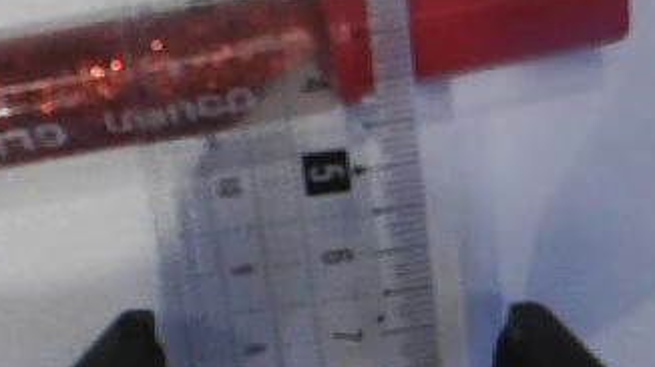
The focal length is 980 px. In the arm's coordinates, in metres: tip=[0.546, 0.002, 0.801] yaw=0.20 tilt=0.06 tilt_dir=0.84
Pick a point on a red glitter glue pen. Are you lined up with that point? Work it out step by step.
Red glitter glue pen: at (7, 107)
Going straight down, the gripper lands at: (324, 333)
Offset right in the picture ≈ -0.035 m
Offset up in the picture ≈ 0.030 m
Picture right, in the arm's axes = (cos(yaw), sin(yaw)) = (cos(0.20), sin(0.20)) = (0.980, 0.199)
Picture up, in the arm's axes = (-sin(yaw), cos(yaw)) = (-0.199, 0.980)
Move = offset right * picture right + offset up * picture up = -0.035 * (0.980, 0.199) + 0.030 * (-0.199, 0.980) = (-0.040, 0.022) m
New position = tip + move = (0.546, 0.002) + (-0.040, 0.022) = (0.506, 0.024) m
Distance to move = sqrt((-0.040)^2 + 0.022^2) = 0.046 m
Lined up (within 0.02 m)? 0.046 >= 0.02, so no
